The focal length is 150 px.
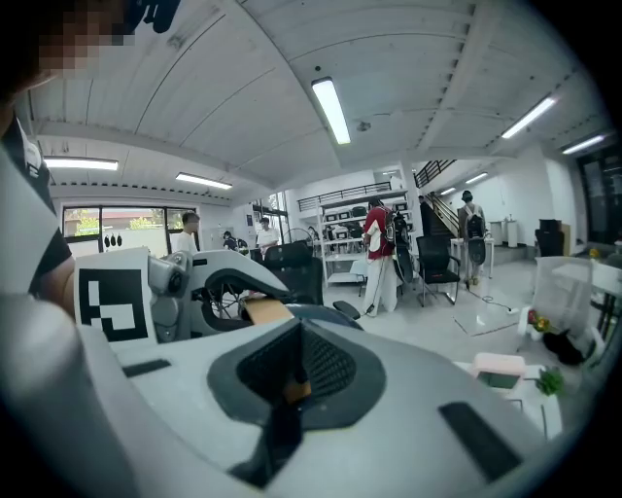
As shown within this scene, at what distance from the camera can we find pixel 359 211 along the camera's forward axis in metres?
2.900

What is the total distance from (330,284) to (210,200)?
423.9cm

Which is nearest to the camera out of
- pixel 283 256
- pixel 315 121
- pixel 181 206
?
pixel 283 256

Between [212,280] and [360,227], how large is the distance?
10.537 feet

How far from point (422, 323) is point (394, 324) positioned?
1.164ft

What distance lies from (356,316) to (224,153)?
3.045 metres

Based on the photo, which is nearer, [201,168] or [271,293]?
[271,293]

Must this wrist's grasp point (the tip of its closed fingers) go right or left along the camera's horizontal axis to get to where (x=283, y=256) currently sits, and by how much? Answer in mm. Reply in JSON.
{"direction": "left", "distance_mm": 140}

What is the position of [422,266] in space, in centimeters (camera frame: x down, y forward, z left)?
(22.7, 168.6, -163.8)

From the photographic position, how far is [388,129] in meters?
1.951

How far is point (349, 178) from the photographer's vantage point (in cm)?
669.0

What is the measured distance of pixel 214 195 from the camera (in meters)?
4.026

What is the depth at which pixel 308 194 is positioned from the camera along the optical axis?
571.1cm

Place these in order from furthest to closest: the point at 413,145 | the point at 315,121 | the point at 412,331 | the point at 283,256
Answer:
the point at 413,145
the point at 315,121
the point at 412,331
the point at 283,256

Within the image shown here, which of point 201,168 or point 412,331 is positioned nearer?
point 412,331

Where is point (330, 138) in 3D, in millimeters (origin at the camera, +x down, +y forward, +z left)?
(-1869, 2110, -472)

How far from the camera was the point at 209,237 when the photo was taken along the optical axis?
156.28 inches

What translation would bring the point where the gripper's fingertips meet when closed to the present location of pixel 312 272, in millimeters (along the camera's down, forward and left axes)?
(125, 1001, -79)

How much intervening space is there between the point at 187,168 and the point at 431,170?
8.105 metres

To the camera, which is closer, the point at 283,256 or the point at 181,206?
the point at 283,256

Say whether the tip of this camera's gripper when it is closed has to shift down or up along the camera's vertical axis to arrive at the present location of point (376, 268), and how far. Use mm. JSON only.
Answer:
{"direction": "down", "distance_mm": 192}

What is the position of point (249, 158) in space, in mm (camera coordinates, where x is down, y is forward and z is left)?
(-1777, 2495, 1039)

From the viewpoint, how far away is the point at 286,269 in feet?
3.626

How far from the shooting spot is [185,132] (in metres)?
1.384

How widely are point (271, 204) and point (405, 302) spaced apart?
4756 millimetres

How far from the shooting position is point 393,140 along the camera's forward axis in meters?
2.268

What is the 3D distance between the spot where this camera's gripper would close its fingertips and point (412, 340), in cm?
186.1
